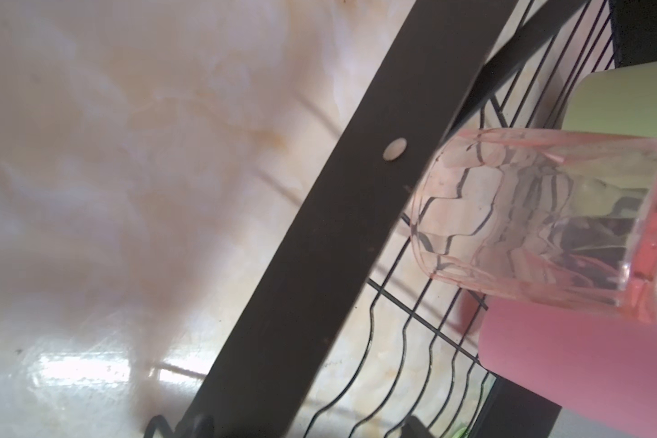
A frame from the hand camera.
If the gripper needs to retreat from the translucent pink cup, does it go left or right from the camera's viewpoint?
left

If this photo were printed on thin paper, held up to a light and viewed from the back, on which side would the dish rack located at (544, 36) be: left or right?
left

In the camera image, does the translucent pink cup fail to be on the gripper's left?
yes

